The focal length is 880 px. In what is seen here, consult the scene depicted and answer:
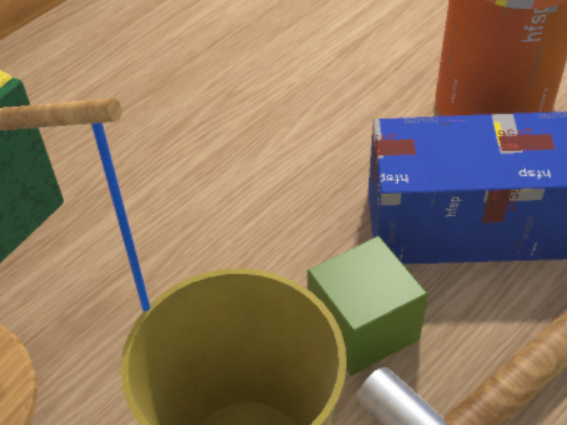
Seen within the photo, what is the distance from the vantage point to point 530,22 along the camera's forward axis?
1.877 feet

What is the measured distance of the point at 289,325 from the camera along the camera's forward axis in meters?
0.395

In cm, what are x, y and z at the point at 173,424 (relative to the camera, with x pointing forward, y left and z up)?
(40.8, 5.1, -9.9)

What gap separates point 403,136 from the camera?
56.6cm

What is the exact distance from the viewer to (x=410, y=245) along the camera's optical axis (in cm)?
57.5

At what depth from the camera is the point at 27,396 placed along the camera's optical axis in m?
0.518

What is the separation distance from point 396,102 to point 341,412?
0.272 meters

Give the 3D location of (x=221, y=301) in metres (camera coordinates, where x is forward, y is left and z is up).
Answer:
(0.394, 0.028, -0.040)

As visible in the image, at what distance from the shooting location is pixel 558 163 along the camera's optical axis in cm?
54.7

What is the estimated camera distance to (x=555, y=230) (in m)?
0.566

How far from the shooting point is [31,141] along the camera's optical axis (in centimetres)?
45.1

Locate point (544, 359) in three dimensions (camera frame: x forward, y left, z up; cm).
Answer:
(51.2, -15.1, -8.5)

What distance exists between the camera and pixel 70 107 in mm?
286
